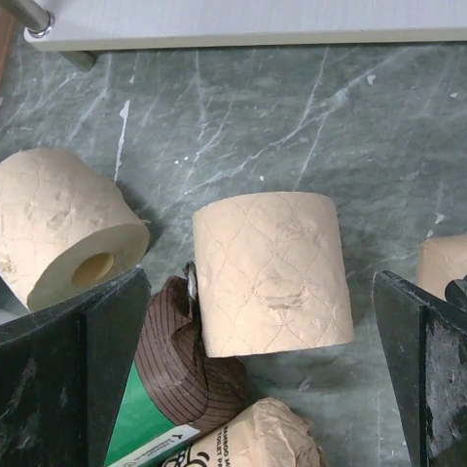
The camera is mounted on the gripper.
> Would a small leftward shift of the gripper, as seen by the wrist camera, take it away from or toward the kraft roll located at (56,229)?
toward
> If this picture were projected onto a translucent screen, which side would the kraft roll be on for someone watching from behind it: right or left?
right
